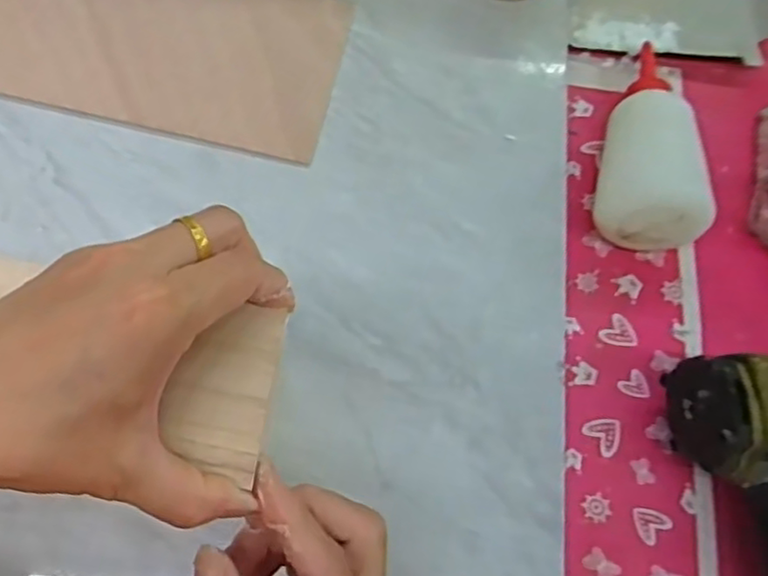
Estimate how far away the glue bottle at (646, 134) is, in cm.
45.0
